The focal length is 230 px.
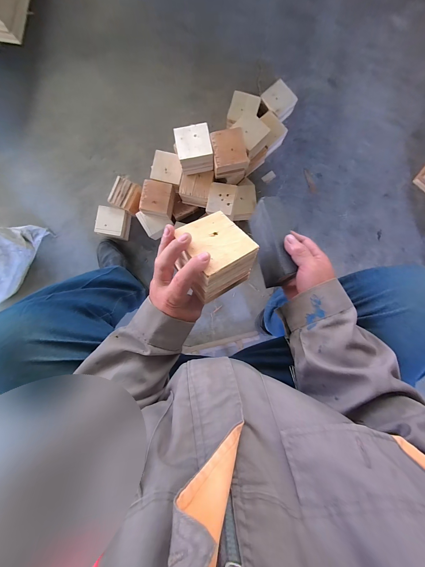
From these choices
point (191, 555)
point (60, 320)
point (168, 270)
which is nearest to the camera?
point (191, 555)

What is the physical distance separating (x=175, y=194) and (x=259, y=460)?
0.72m

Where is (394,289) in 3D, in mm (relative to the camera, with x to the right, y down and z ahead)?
(291, 9, 367)

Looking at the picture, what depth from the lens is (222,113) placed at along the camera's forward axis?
83.6 cm

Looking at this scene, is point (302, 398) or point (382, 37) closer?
point (302, 398)

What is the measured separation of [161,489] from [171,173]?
0.72m

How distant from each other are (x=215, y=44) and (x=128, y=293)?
96.9 centimetres

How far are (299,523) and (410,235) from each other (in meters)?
0.99

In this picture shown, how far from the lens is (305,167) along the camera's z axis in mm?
832

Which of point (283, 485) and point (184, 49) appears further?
point (184, 49)

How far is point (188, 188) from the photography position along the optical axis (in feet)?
2.22

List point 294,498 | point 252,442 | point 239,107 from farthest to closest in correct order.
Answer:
point 239,107 → point 252,442 → point 294,498

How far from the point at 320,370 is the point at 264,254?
20.5cm

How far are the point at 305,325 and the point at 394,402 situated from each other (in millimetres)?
144

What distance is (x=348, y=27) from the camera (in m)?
0.81

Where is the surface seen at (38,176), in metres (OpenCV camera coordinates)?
(-0.635, -0.393, 0.832)

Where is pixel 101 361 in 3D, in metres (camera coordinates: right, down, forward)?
(-0.166, 0.116, 0.337)

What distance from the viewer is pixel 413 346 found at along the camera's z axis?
13.85 inches

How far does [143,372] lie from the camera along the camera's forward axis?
339 mm

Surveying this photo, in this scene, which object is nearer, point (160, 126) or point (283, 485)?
point (283, 485)

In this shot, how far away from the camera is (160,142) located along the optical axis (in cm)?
86.3

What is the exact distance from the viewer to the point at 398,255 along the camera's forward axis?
826mm

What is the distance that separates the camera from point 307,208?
0.83 meters
